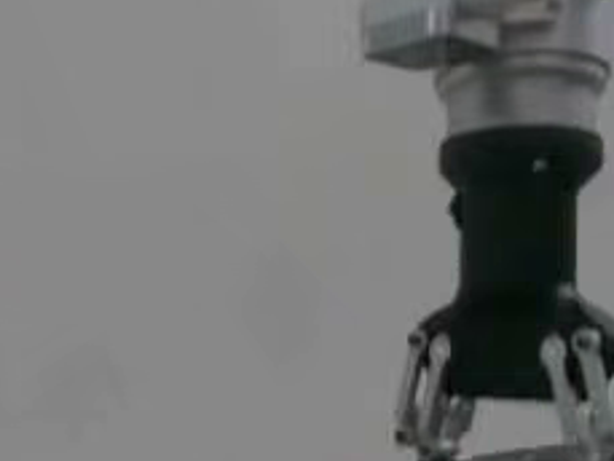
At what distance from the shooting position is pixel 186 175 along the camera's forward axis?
2.332 ft

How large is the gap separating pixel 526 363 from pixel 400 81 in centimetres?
42.5

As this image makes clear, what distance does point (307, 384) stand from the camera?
722mm

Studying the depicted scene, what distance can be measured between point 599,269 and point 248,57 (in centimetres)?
34.5

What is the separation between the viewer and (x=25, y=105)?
2.248ft

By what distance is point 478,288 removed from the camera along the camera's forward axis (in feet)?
1.257

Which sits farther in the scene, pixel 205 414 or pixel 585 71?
pixel 205 414

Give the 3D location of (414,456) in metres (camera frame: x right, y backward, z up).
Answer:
(0.088, -0.738, -0.189)

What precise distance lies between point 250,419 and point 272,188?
188 millimetres

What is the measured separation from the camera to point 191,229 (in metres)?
0.709

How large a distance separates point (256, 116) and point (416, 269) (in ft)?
0.600

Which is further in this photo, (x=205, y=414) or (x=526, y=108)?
(x=205, y=414)

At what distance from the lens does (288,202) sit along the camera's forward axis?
0.728 meters

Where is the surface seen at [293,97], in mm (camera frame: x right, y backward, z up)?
(-13, -735, 107)

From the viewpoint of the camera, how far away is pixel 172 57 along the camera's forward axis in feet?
2.347

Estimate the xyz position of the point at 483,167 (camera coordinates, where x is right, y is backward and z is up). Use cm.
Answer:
(7.2, -38.1, 2.5)

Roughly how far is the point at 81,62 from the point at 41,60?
0.032 meters

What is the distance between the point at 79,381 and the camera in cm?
68.0

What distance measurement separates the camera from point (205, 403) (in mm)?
702

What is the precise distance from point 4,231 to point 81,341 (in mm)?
106
